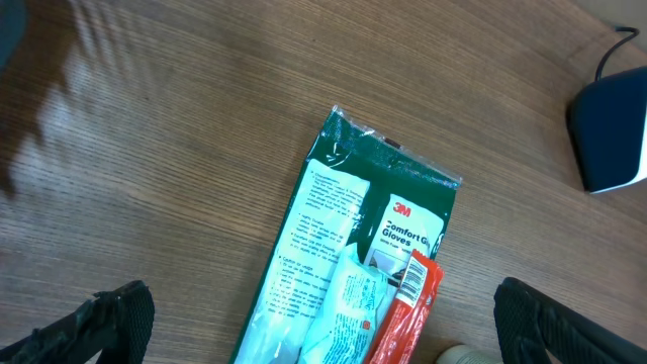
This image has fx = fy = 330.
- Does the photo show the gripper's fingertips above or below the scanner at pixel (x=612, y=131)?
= below
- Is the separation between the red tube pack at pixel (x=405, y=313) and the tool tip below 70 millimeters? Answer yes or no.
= no
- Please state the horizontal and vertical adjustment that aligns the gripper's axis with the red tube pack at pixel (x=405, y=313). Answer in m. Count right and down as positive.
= 0.055, 0.104
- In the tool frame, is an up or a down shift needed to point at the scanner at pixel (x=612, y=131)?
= down
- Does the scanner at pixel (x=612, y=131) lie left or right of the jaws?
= right
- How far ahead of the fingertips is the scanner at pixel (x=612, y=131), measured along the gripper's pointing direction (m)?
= 0.244
